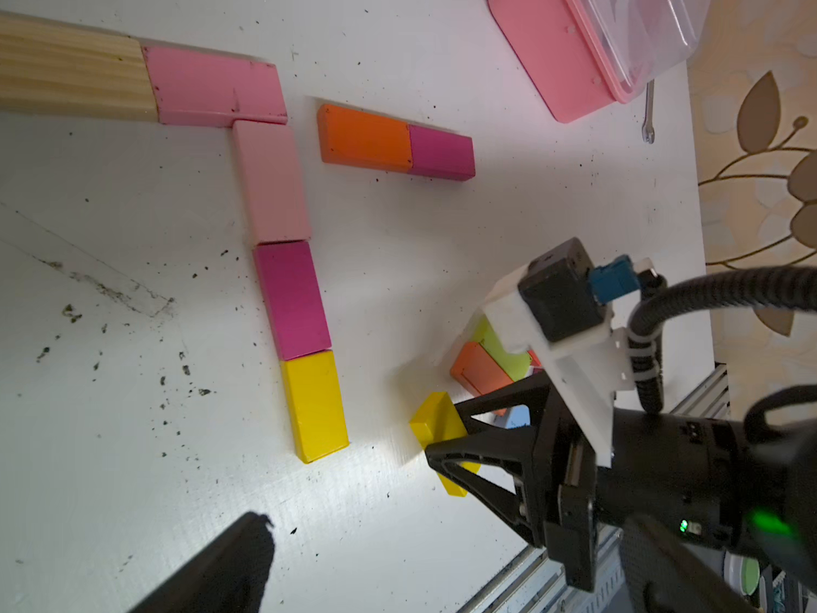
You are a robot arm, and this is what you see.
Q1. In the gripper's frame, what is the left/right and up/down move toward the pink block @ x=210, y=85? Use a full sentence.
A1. Move 121 mm to the left and 107 mm up to align with the pink block @ x=210, y=85.

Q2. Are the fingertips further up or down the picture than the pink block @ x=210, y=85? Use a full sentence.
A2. The fingertips are further down in the picture.

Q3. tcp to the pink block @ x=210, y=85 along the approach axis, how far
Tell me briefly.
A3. 154 mm forward.

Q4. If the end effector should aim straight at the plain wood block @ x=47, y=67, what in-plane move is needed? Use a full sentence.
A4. 166 mm to the left and 109 mm up should do it.

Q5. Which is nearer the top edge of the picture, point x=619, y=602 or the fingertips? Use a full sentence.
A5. The fingertips are closer to the top edge than point x=619, y=602.

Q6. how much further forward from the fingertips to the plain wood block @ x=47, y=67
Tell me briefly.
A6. Approximately 117 mm.

